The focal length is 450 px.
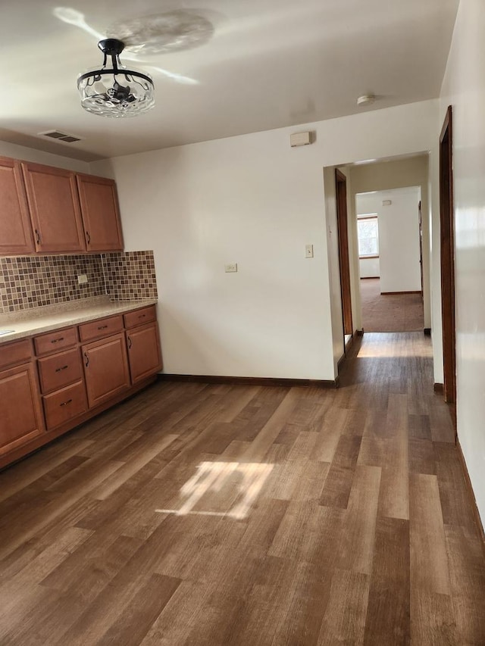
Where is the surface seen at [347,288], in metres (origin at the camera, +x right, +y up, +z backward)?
(1.33, 0.43, -5.75)

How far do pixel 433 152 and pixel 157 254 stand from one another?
8.74 ft

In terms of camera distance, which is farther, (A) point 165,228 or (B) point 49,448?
(A) point 165,228

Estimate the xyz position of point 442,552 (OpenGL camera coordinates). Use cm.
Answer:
(83, -96, -189)

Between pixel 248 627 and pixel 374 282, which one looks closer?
pixel 248 627

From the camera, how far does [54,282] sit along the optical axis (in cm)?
421

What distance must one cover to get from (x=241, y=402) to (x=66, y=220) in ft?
7.14

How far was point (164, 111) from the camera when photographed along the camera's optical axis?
324 centimetres

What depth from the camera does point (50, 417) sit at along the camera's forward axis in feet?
10.8

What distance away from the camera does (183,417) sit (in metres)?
3.70

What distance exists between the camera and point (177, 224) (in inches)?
176

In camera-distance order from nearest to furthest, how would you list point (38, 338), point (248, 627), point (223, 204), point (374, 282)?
point (248, 627) < point (38, 338) < point (223, 204) < point (374, 282)

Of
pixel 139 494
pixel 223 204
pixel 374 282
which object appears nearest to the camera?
pixel 139 494

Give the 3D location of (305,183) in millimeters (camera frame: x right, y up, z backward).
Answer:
(548, 1208, -3928)

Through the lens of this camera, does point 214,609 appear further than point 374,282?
No

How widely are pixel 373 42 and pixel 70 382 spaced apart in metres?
3.00

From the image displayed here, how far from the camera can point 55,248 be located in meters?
3.77

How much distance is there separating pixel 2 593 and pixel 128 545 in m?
0.52

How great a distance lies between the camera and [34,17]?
189 cm

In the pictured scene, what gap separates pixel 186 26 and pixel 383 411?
282 cm

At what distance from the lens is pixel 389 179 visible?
600cm

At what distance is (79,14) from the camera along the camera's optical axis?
1.91 metres

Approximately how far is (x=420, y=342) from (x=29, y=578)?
4728 millimetres
